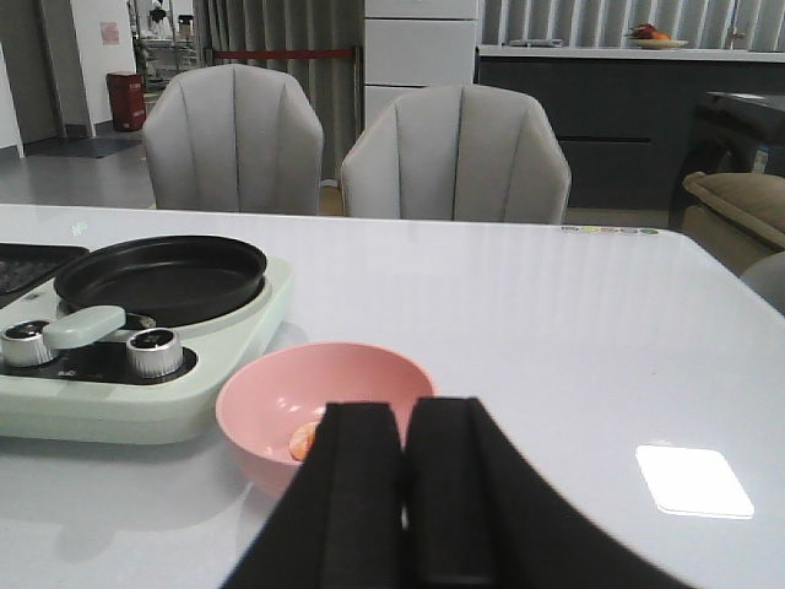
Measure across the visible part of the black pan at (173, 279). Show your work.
True size ≈ 16.1 cm
Opposite edges: (55, 281), (263, 281)
Apparent size = 263 - 55 = 208 px
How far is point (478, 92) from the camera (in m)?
1.345
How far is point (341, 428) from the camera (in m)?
0.099
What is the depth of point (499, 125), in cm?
130.0
